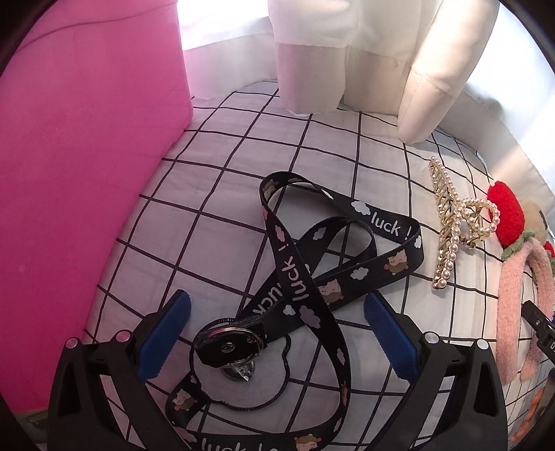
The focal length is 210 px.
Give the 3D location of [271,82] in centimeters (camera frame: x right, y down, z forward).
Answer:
(-0.8, -18.1, 21.4)

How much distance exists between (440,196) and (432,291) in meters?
0.075

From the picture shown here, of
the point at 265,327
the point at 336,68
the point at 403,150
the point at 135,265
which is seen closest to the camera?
the point at 265,327

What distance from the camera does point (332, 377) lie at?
0.308 feet

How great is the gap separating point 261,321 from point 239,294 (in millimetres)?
25

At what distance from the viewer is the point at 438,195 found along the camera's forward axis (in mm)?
138

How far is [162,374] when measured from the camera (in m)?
0.091

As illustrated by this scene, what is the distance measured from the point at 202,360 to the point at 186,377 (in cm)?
3.0

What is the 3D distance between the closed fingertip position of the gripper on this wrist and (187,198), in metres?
0.086

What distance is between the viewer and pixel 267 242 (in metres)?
0.127

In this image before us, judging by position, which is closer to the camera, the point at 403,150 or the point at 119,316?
the point at 119,316

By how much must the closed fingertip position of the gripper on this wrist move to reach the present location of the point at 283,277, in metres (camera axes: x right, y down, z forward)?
(0.003, -0.011, -0.023)

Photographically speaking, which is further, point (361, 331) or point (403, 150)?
point (403, 150)

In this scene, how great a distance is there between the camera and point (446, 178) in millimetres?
123

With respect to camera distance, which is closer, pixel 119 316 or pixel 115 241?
pixel 119 316

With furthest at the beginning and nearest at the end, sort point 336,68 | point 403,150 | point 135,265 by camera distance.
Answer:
point 403,150, point 336,68, point 135,265

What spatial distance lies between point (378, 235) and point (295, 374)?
99 mm

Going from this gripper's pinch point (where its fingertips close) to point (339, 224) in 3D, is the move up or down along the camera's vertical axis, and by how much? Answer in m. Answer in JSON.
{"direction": "up", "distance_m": 0.039}

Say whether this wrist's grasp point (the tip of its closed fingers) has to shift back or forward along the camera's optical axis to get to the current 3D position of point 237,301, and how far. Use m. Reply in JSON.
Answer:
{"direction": "back", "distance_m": 0.018}

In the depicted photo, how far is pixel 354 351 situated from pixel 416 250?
65mm

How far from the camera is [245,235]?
129mm

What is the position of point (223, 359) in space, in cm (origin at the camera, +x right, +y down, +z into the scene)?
(-2.6, 6.1, 8.6)

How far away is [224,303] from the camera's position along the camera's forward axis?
0.112 m

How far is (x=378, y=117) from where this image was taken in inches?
7.30

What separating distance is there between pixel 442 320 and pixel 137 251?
0.705ft

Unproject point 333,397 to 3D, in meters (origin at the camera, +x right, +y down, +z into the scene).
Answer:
(0.031, 0.092, 0.088)

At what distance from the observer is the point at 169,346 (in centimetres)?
7.7
